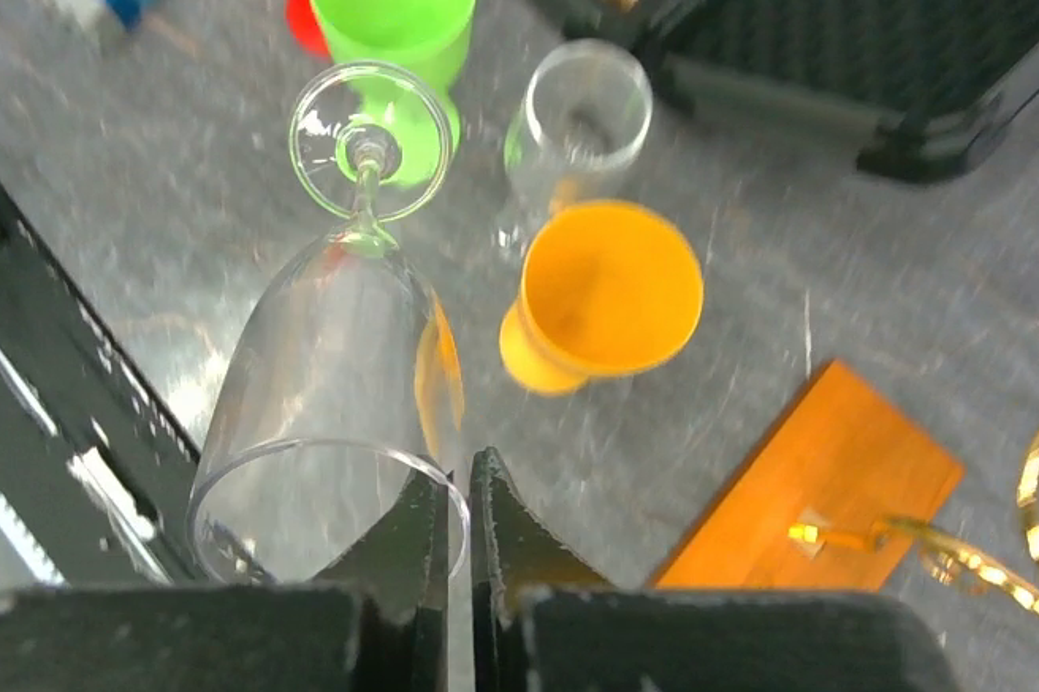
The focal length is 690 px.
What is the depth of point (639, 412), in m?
0.482
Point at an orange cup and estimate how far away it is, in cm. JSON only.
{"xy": [605, 309], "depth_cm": 36.5}
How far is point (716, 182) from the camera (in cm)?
50.0
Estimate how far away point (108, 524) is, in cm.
45.5
